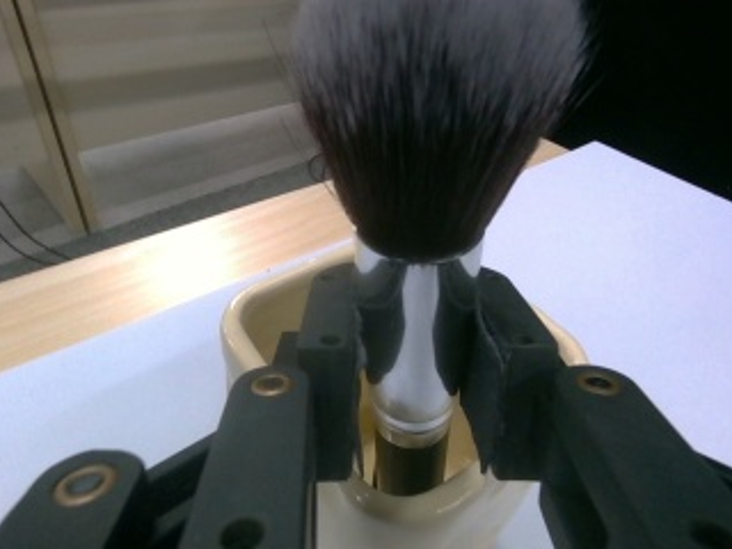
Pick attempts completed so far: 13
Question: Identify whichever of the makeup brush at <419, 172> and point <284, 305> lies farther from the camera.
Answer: Point <284, 305> sits farther back.

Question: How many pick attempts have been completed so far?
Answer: 13 pick attempts

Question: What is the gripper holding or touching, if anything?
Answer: The gripper's jaws are closed around the shiny silver part of a brush.

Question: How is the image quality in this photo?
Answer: The image is somewhat soft and grainy, but the main objects are clear enough to make out.

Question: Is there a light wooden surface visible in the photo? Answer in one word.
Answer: Yes

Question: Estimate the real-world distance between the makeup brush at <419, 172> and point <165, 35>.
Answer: They're about 138.4 cm apart.

